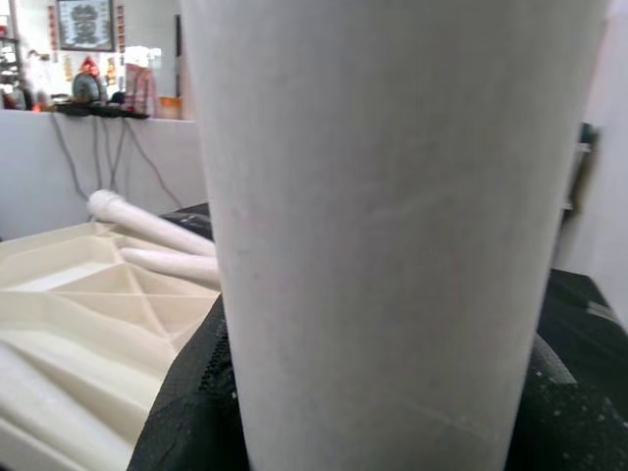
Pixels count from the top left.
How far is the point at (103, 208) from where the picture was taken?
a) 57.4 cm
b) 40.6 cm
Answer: a
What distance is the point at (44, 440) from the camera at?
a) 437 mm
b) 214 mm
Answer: b
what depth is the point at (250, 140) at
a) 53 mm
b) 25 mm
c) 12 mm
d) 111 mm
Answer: a
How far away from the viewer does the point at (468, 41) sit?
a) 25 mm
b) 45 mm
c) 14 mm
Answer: b
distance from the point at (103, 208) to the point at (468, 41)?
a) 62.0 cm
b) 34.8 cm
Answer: a
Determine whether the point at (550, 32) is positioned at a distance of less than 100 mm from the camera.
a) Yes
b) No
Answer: a
